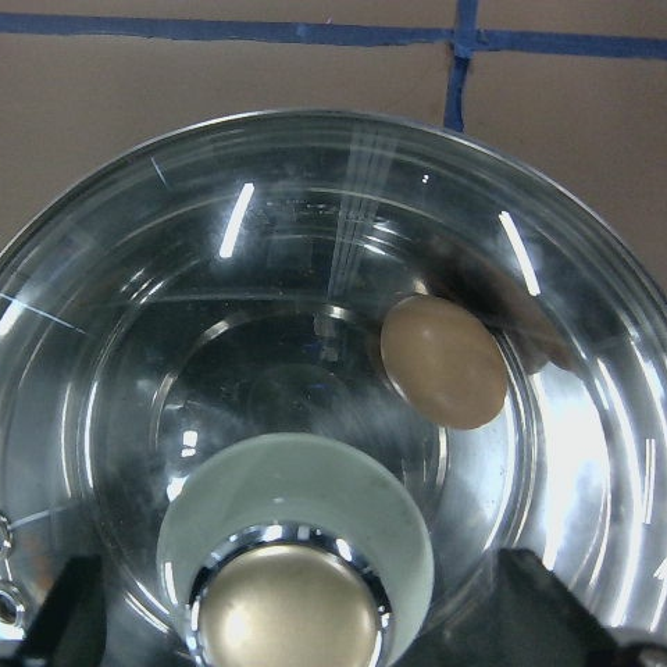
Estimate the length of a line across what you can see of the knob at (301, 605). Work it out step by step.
Physical span ~ 3.8 cm
Endpoints: (199, 605), (375, 605)
Span in pixels = 375 - 199 = 176 px
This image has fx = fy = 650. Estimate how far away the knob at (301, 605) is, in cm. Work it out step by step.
Distance = focal length * physical span / span in pixels = 650 * 3.8 / 176 = 14.0 cm
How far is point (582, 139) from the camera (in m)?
0.309
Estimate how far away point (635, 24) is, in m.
0.303
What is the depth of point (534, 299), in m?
0.205
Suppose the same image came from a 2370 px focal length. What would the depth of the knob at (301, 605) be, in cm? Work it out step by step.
Distance = focal length * physical span / span in pixels = 2370 * 3.8 / 176 = 51.2 cm
